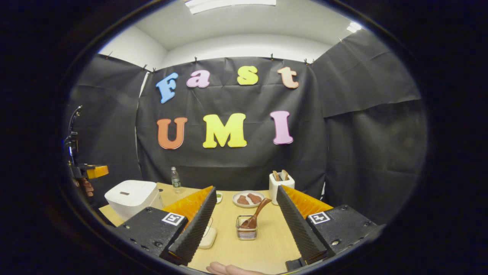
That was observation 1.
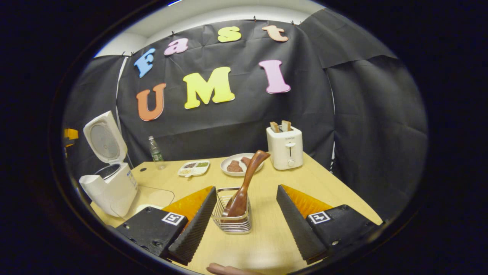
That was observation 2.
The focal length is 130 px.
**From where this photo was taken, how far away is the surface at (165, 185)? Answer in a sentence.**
Its depth is about 43.8 cm.

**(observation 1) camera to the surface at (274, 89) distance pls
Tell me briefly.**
107.3 cm.

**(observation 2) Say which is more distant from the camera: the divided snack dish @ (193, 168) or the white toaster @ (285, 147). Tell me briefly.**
The divided snack dish, by depth.

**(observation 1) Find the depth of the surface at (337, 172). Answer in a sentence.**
The surface at (337, 172) sits about 79.8 cm away.

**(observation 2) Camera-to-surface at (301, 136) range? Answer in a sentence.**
I'd estimate 43.4 cm.

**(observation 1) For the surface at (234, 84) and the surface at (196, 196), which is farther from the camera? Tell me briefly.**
Probably the surface at (234, 84).

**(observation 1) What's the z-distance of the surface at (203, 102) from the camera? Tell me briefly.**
Around 101.5 cm.

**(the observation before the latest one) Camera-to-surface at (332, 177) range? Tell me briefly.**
About 85.2 cm from the camera.

